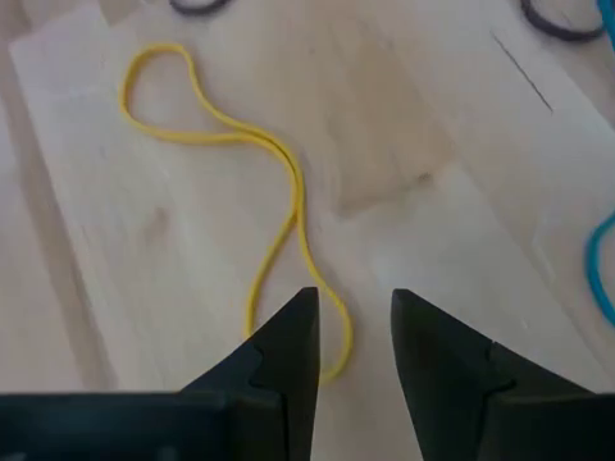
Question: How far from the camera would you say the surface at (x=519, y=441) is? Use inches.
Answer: Around 1.9 inches.

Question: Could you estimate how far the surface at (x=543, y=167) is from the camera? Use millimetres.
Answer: Roughly 127 millimetres.

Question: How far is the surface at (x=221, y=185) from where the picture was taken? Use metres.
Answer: Somewhere near 0.146 metres.

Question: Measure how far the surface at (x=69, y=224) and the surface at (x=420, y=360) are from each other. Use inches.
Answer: About 5.2 inches, straight-line.

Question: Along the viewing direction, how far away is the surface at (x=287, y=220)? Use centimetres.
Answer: Depth: 13.7 centimetres.

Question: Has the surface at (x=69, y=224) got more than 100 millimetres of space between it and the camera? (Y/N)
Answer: Y.

